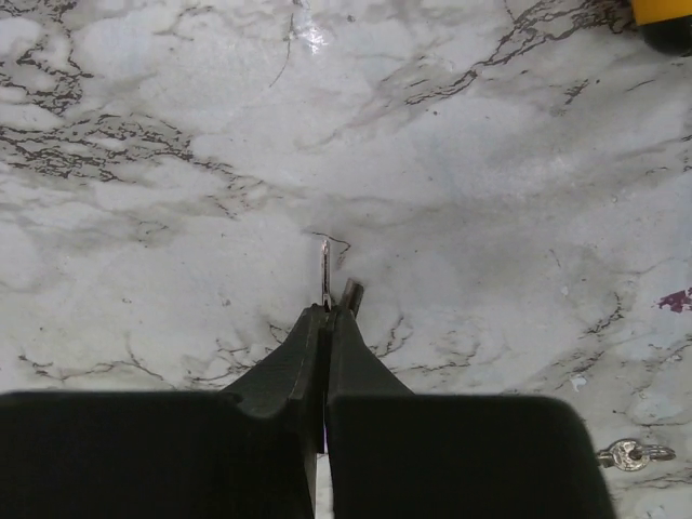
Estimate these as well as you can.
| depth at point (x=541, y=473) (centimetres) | 3 |
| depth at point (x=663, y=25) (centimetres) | 10 |
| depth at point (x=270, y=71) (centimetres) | 13 |
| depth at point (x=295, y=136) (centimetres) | 13 |
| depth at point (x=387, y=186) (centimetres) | 14 |
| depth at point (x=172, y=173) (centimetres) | 14 |
